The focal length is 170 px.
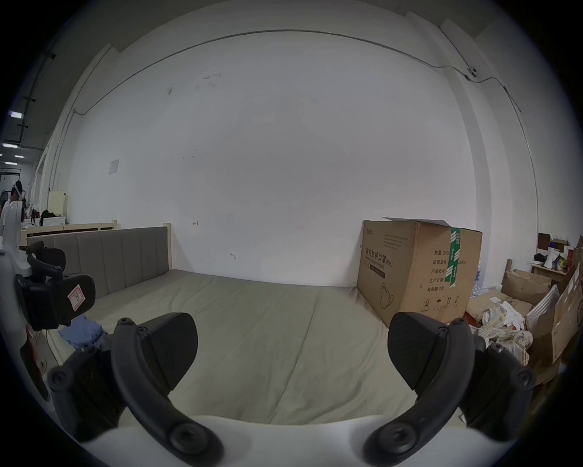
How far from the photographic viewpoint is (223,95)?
1132 millimetres

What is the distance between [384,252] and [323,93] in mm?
1308

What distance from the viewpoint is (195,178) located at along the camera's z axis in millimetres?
1190

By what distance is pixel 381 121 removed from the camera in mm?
1093

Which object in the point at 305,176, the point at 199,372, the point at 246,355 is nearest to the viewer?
the point at 199,372

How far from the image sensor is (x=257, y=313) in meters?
0.752

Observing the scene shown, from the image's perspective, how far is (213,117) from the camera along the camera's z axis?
1.149m

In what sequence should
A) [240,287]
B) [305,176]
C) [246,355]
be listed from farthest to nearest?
[305,176], [240,287], [246,355]

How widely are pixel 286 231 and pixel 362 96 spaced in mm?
1314

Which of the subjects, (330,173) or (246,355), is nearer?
(246,355)

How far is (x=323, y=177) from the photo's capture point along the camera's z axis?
1.159m

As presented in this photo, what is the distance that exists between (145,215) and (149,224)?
0.109 metres

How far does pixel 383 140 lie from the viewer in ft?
3.642

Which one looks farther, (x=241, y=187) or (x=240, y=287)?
(x=241, y=187)

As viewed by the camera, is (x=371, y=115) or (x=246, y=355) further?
(x=371, y=115)

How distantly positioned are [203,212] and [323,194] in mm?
902

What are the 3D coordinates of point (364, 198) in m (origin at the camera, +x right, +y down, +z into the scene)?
(0.528, -0.252, 1.159)

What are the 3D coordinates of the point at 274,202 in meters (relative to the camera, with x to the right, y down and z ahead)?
(-0.120, -0.215, 1.186)

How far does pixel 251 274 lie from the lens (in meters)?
1.225

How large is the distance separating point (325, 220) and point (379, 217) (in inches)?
16.30

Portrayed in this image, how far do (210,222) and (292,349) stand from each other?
1.049 metres

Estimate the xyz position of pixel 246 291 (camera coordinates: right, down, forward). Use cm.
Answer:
(-27.9, 35.5, 99.8)

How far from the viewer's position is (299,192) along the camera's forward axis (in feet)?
3.854
